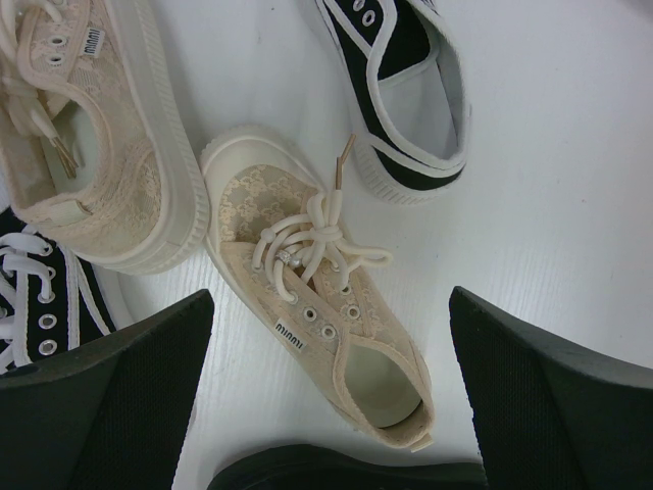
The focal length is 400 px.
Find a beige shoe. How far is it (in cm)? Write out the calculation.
Location: (275, 230)
Endpoints: (209, 145), (433, 414)
Span in pixels = sqrt((433 - 209)^2 + (414 - 145)^2) = 350 px
Real span: about 22.3 cm
Depth = focal length * real span / span in pixels = 400 * 22.3 / 350 = 25.5 cm
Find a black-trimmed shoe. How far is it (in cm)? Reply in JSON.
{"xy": [409, 104], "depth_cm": 29.6}
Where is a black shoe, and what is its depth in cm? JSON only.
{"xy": [302, 467], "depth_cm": 30.1}
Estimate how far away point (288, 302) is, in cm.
25.5
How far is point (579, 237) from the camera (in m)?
0.346
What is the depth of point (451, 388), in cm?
34.0
